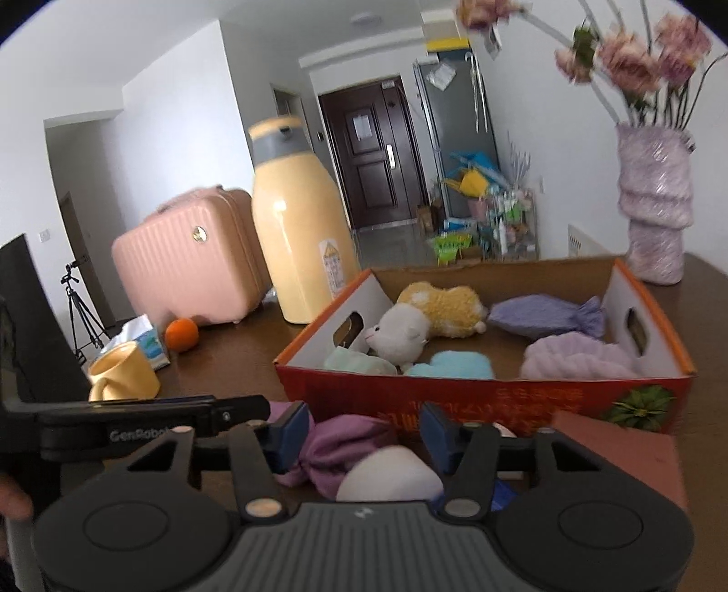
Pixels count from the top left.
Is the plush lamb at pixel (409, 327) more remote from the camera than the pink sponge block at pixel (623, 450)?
Yep
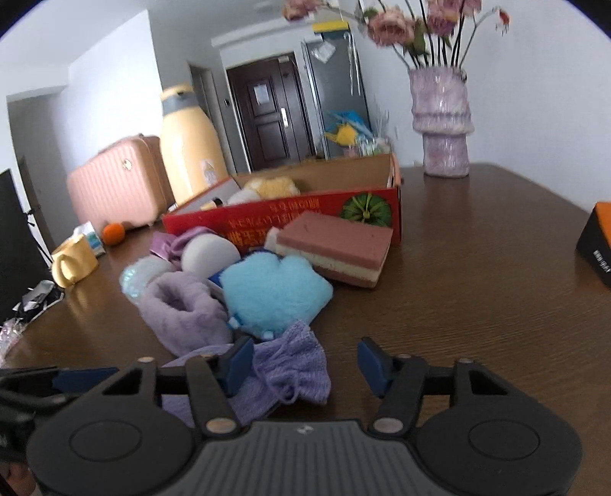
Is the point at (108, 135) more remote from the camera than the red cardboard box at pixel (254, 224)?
Yep
